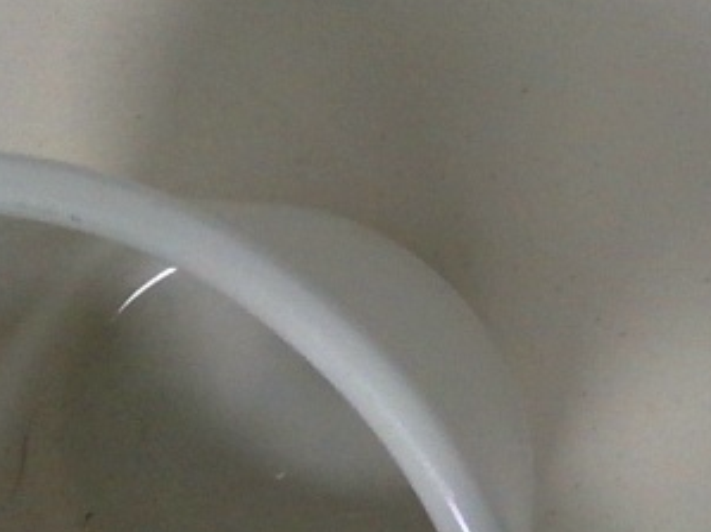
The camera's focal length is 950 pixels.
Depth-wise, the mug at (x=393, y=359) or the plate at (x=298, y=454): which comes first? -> mug
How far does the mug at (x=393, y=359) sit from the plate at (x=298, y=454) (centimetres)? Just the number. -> 8.7
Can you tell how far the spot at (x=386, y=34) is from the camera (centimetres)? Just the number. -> 15.8
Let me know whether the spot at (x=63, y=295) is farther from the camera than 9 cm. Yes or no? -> Yes.
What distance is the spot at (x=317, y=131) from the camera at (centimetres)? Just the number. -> 16.1
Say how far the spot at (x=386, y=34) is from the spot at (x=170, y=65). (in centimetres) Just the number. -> 3.8
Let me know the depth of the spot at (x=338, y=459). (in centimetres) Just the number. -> 15.6
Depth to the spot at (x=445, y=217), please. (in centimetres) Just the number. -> 15.7
